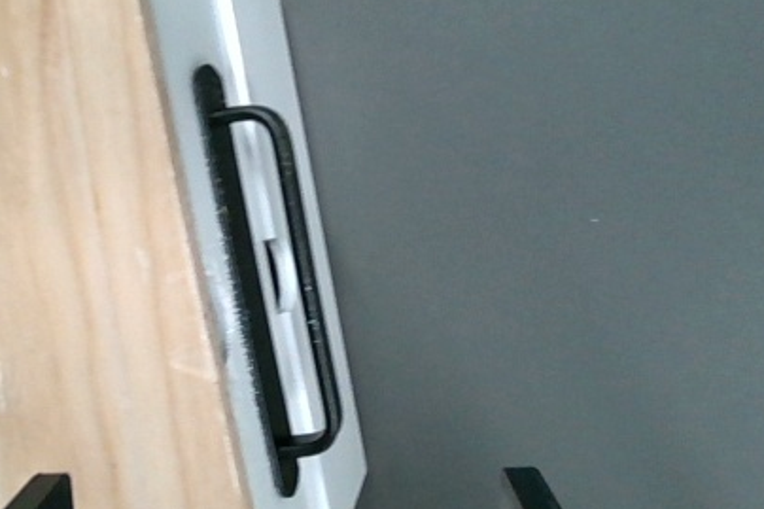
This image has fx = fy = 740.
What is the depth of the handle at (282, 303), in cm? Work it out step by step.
True size ≈ 16.8 cm
Edges: (242, 106), (314, 455)
Size in the image = sqrt((314 - 242)^2 + (455 - 106)^2) = 356 px
Distance = focal length * true size / size in the image = 740 * 16.8 / 356 = 34.9 cm
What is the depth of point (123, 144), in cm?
28.4
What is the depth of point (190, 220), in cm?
29.2
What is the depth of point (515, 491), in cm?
13.9
